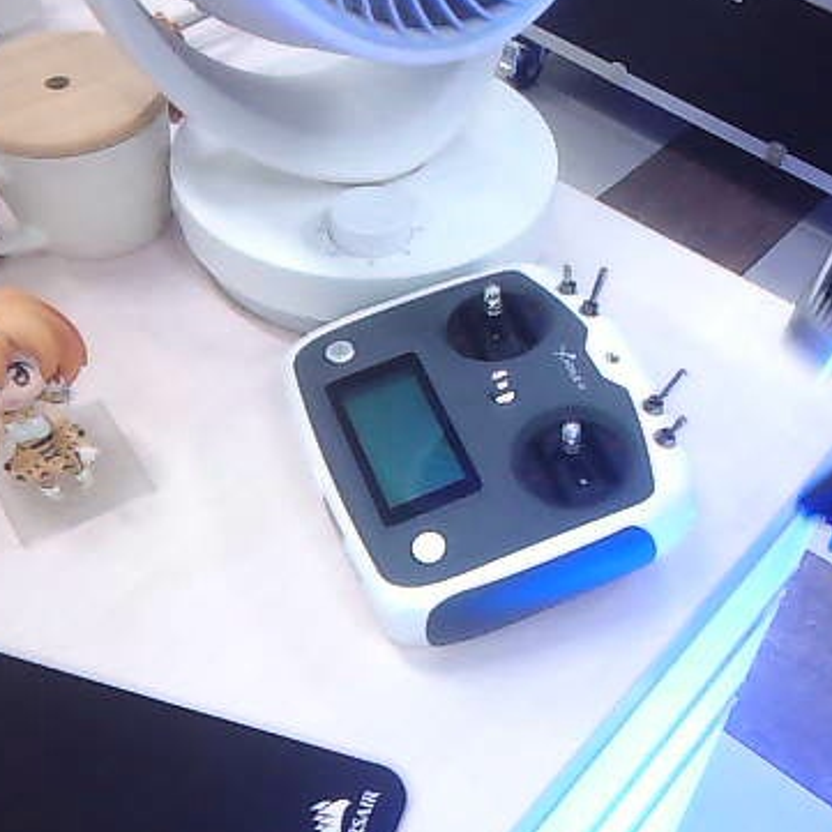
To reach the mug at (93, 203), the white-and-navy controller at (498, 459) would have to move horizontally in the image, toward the left.
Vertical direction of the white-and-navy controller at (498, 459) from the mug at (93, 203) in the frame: down
